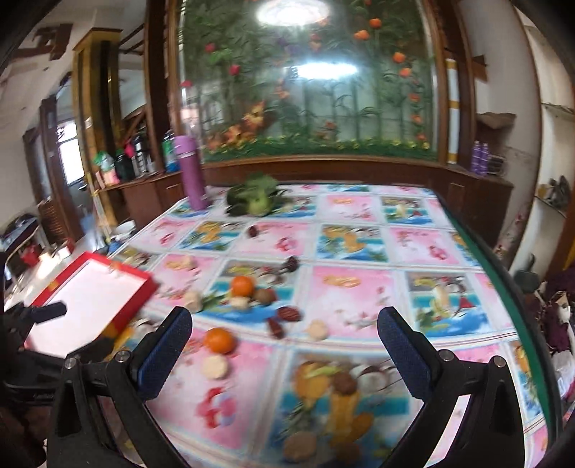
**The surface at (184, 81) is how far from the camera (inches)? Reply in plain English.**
The surface at (184, 81) has a depth from the camera of 44.5 inches.

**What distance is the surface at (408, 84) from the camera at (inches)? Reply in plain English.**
From the lens, the surface at (408, 84) is about 37.5 inches away.

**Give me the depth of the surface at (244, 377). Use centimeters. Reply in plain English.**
The distance from the camera to the surface at (244, 377) is 19.3 centimeters.

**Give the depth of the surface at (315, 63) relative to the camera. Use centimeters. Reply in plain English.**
The surface at (315, 63) has a depth from the camera of 100.7 centimeters.

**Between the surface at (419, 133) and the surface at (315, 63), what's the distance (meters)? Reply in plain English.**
The Euclidean distance from the surface at (419, 133) to the surface at (315, 63) measures 0.788 meters.

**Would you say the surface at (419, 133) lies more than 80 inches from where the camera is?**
No

